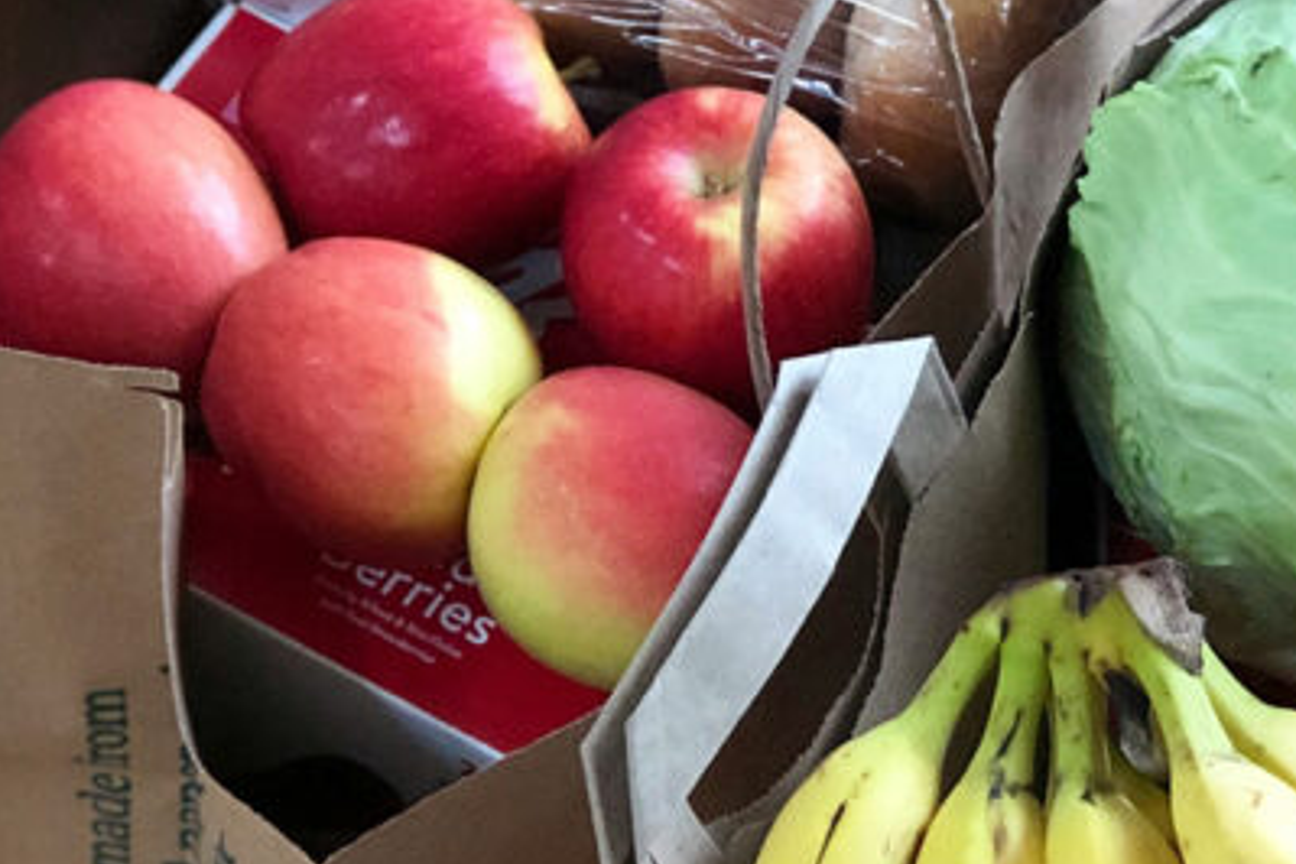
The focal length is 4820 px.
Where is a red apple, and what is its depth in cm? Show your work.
Location: (420, 118)
Edges: (245, 86), (589, 147)
Apparent size = sqrt((589 - 245)^2 + (147 - 86)^2) = 349 px
Physical size: about 8.7 cm
Distance from the camera = focal length * physical size / apparent size = 4820 * 8.7 / 349 = 120.2 cm
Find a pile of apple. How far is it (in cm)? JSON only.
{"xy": [407, 300], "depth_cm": 115.1}
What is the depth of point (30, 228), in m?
1.175
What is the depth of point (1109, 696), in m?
1.010
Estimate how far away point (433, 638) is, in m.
1.168
